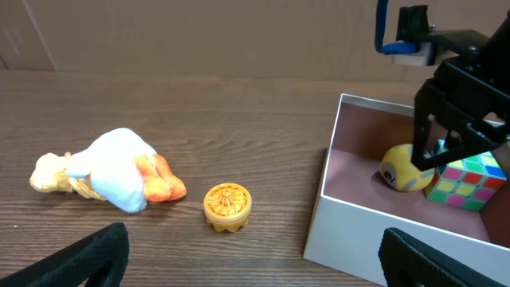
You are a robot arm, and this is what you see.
1. Would moving the gripper 6.8cm in its pointing direction leave it still before the white-and-orange toy at 117,172?
yes
2. Would the gripper have to move left or right to meet the multicoloured cube?
right
3. Tool tip moves 6.1cm along its heading. Still short of the orange toy at 227,200 afterwards?
yes
4. how far ahead of the gripper tips is the multicoloured cube along its axis
No need to be exact.
approx. 17cm
5. Which direction and how far sideways to align the fingertips with the orange toy at 227,200? No need to be exact.
left 3cm
6. Sideways adjustment for the white-and-orange toy at 117,172? No need to be exact.
left 14cm
7. On which side, left or right, of the fingers is the yellow ball?
right
